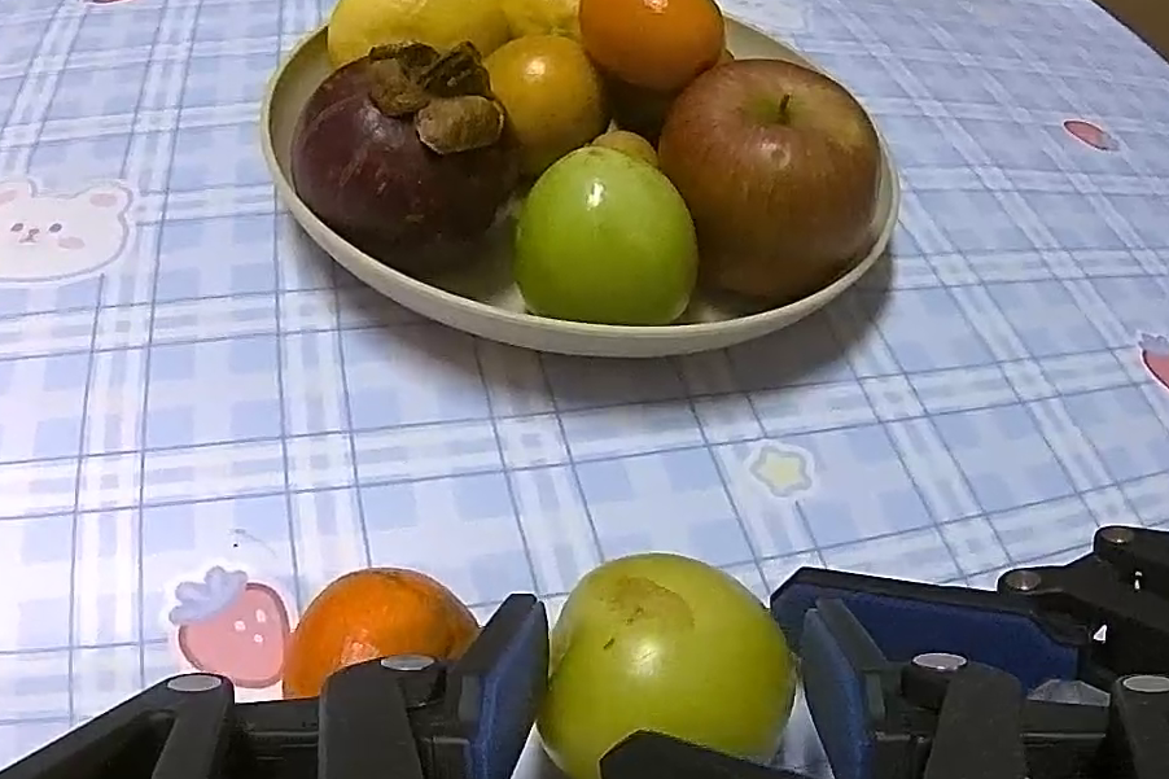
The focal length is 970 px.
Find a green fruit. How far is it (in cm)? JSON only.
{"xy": [608, 241], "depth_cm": 21.9}
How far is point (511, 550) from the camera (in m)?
0.204
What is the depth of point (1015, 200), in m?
0.348
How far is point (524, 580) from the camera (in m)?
0.200
